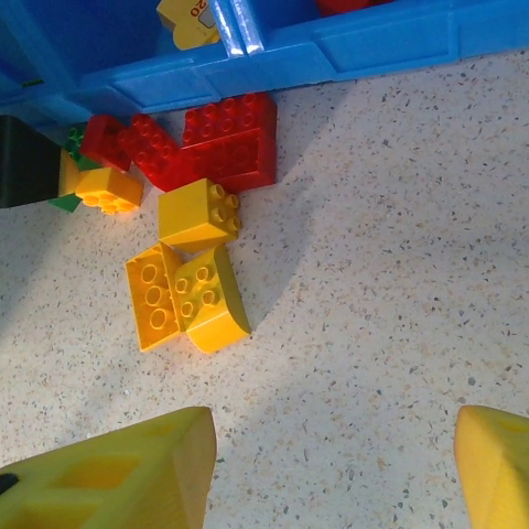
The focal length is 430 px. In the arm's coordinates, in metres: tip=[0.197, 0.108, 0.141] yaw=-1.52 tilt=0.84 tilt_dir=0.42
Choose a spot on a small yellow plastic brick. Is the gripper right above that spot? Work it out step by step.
Small yellow plastic brick: at (200, 219)
Going straight down, the gripper lands at: (434, 414)
Error right in the image ~ -0.124 m
Error up in the image ~ 0.110 m
Image right, in the arm's axes = (cos(yaw), sin(yaw)) = (cos(-1.52), sin(-1.52)) = (0.051, -0.999)
Image up, in the arm's axes = (-sin(yaw), cos(yaw)) = (0.999, 0.051)
Move = error right * image right + error up * image up = -0.124 * (0.051, -0.999) + 0.110 * (0.999, 0.051) = (0.104, 0.129) m
New position = tip + move = (0.197, 0.108) + (0.104, 0.129) = (0.301, 0.237) m
Distance to move = sqrt(0.104**2 + 0.129**2) = 0.166 m
Lined up (within 0.02 m)? 0.166 >= 0.02, so no
